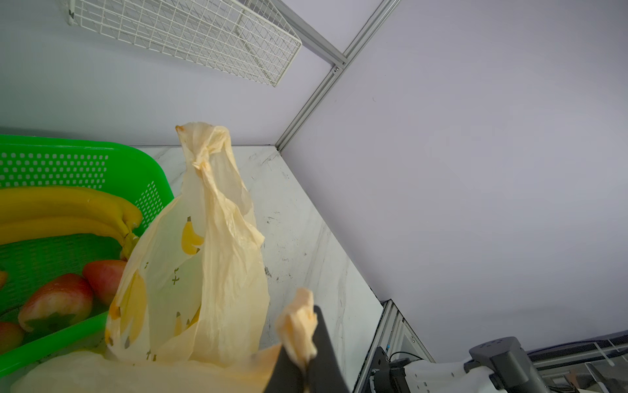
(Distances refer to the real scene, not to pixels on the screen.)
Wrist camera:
the spot at (417, 127) / the spot at (519, 221) distance: 36.8 centimeters
the spot at (111, 86) depth (from camera): 39.8 centimeters
closer one (the spot at (280, 377), the spot at (548, 212)): the spot at (280, 377)
the spot at (341, 311) camera depth: 63.7 centimeters
